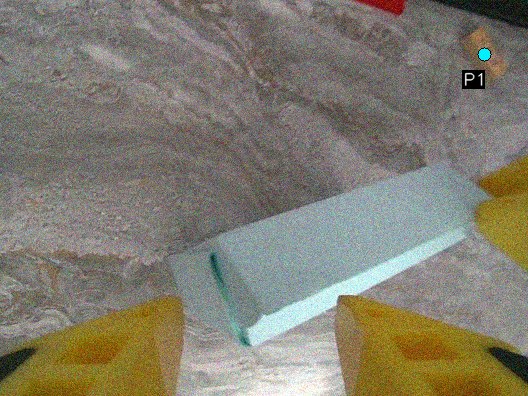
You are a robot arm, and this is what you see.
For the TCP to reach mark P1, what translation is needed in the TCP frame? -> I'd say 10.5 in right, 1.7 in up and 14.1 in forward.
